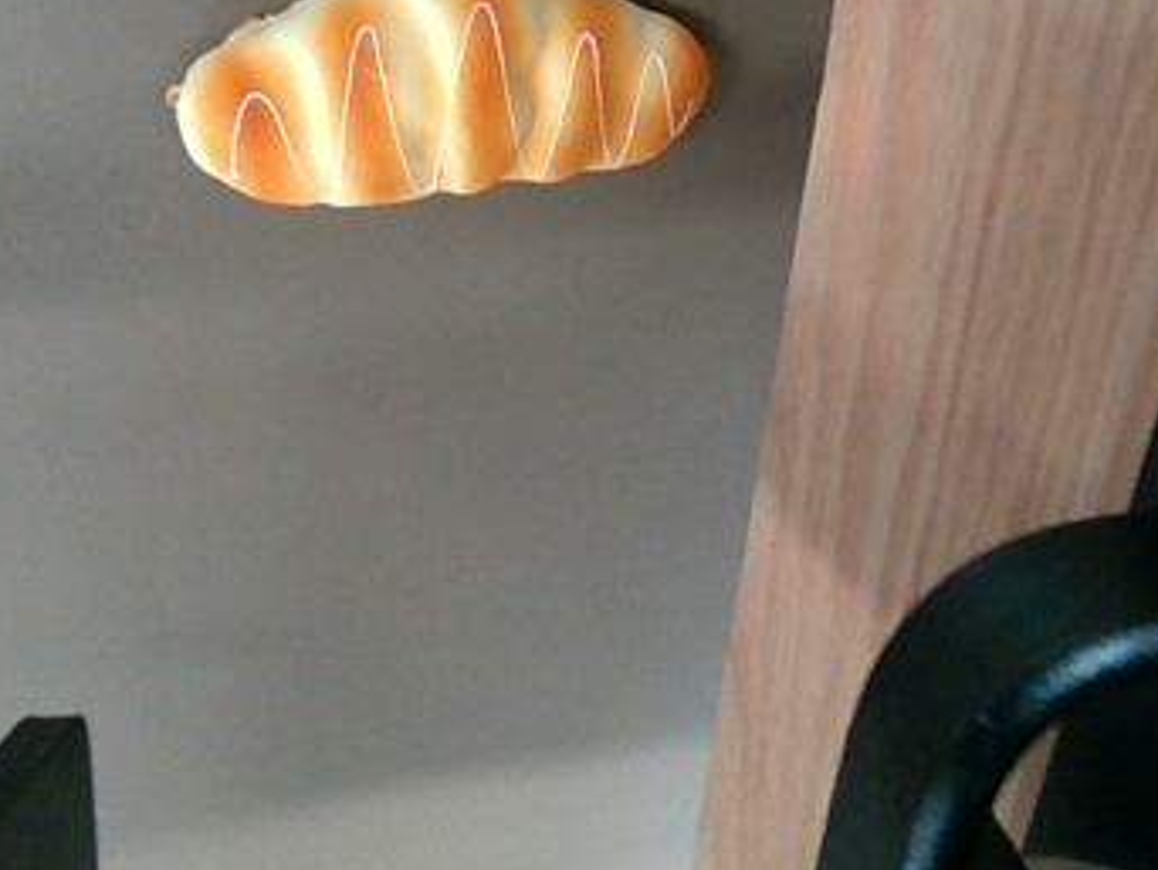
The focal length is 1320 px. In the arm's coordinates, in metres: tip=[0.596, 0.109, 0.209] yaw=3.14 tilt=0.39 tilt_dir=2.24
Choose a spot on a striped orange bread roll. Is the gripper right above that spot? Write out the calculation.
Striped orange bread roll: at (458, 69)
Spot straight below the gripper: (328, 144)
Error right in the picture ≈ 0.033 m
Error up in the picture ≈ 0.016 m
Picture right, in the arm's axes = (cos(yaw), sin(yaw)) = (cos(3.14), sin(3.14)) = (-1.000, 0.002)
Picture up, in the arm's axes = (-sin(yaw), cos(yaw)) = (-0.002, -1.000)
Move = error right × picture right + error up × picture up = 0.033 × (-1.000, 0.002) + 0.016 × (-0.002, -1.000) = (-0.033, -0.016) m
New position = tip + move = (0.596, 0.109) + (-0.033, -0.016) = (0.563, 0.093) m
Distance to move = √((-0.033)² + (-0.016)²) = 0.037 m
Lined up (within 0.02 m)? 0.037 ≥ 0.02, so no
